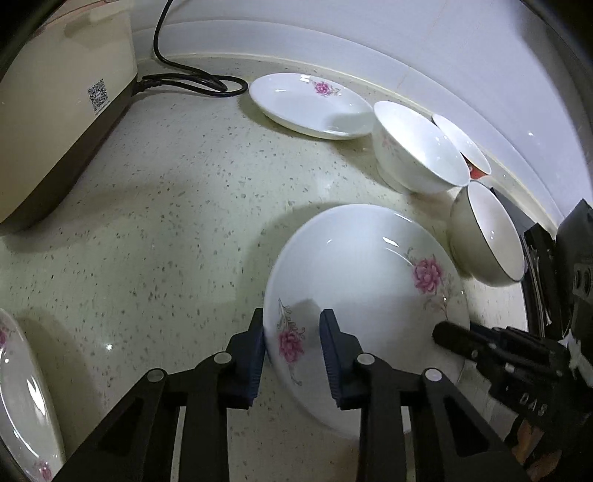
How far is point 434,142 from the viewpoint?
19.9cm

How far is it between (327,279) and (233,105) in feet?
0.750

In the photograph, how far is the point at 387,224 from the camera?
0.547 ft

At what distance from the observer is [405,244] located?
16.6 cm

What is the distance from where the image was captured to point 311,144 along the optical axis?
0.712ft

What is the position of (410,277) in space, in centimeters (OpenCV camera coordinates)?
(9.3, 1.9, 16.3)

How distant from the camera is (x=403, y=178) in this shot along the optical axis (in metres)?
0.174

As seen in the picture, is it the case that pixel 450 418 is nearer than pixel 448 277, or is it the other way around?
pixel 450 418

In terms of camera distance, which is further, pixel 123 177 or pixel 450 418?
pixel 123 177

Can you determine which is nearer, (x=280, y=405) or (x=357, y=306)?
(x=280, y=405)

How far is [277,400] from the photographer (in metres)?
0.113

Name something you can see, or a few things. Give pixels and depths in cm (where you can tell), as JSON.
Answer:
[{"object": "beige cooker", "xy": [56, 111]}, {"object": "black cord", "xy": [185, 78]}, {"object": "flower plate", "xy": [367, 297], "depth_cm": 15.6}, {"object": "white bowl", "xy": [419, 148], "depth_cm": 21.3}, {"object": "speckled desk", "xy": [178, 208], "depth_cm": 15.2}, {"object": "red bowl", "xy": [463, 148], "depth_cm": 24.6}]

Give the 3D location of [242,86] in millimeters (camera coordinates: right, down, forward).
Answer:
(-70, -226, 245)

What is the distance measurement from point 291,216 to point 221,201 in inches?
2.17

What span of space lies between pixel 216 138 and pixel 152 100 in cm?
14.4

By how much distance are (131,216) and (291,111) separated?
209 mm

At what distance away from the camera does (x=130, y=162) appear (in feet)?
0.529

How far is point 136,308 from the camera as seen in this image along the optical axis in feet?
0.379
